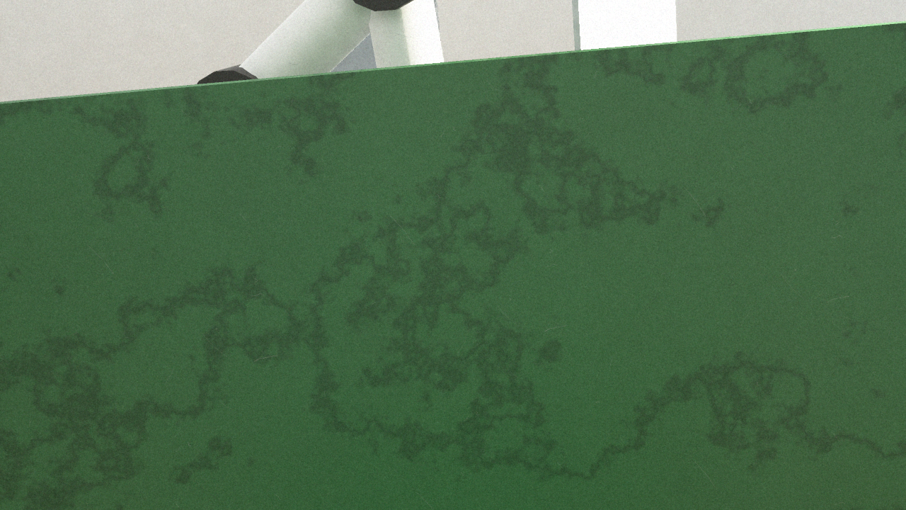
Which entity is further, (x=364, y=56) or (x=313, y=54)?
(x=364, y=56)

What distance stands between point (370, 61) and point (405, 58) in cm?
28.5

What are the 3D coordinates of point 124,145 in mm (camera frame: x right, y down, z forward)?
(-260, -87, 965)

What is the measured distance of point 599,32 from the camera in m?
1.333

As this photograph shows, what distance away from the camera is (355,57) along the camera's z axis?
1.552 m

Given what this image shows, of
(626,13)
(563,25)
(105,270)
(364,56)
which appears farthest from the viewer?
(563,25)

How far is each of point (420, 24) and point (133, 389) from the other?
51.1cm

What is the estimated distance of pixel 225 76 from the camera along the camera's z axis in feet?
4.366

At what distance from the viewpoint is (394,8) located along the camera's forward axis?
1.272 metres

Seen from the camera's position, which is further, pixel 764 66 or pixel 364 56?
pixel 364 56

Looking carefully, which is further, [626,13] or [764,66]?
[626,13]

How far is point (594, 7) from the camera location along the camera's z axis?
1322 mm

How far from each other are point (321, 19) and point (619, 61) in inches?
17.20

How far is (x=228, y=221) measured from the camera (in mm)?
986

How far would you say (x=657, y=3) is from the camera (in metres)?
1.440

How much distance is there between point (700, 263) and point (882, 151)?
17.7 cm

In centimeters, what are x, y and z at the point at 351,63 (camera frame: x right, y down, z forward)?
(-12.9, -24.3, 154.6)

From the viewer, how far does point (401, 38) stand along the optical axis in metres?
1.295

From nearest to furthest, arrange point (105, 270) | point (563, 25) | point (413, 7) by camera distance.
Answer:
point (105, 270) → point (413, 7) → point (563, 25)

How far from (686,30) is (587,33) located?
12.465ft

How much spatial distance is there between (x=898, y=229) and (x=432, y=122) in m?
0.407

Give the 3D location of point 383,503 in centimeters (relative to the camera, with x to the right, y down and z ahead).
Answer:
(-6.0, 21.5, 105.2)

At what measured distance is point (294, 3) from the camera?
4706 mm
